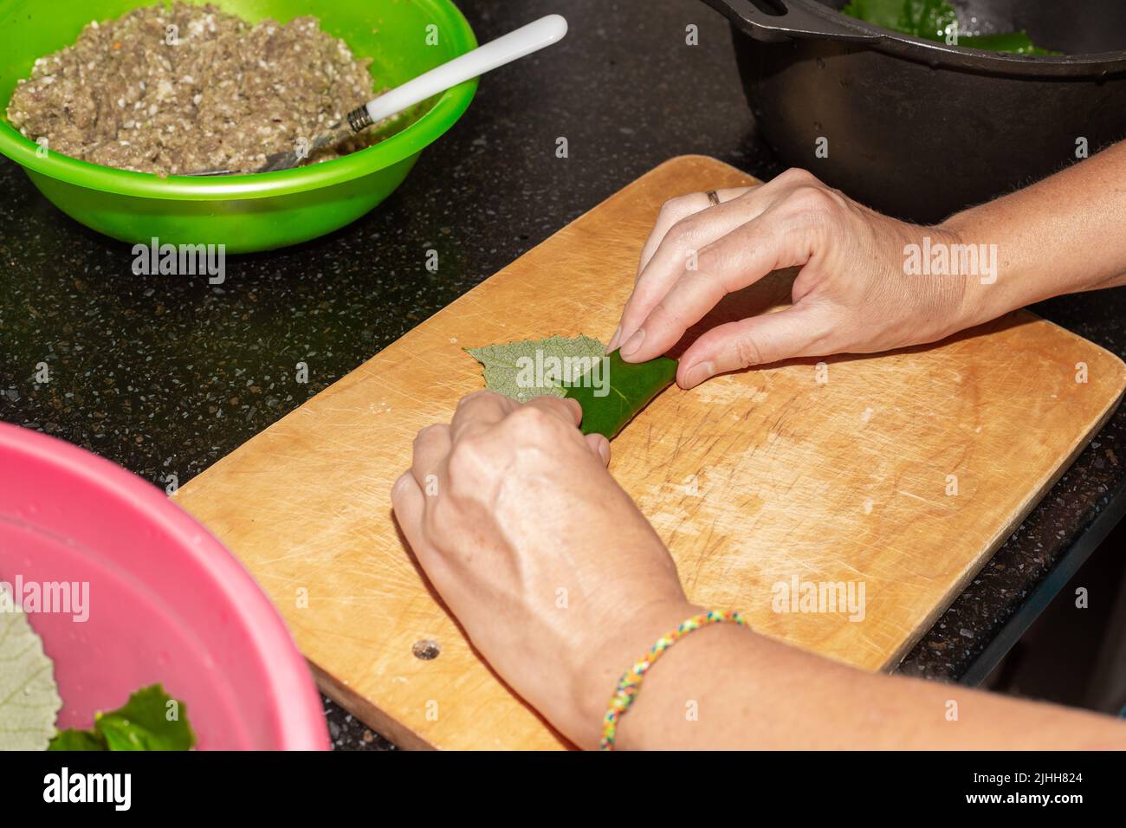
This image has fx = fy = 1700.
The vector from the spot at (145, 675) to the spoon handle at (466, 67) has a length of 32.0 cm.
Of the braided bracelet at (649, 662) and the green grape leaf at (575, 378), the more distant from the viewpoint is the green grape leaf.
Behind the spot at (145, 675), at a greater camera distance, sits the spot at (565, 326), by 18.0 cm.
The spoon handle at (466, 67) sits 75.9 cm from the camera.
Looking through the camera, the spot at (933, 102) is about 73.0 cm away.
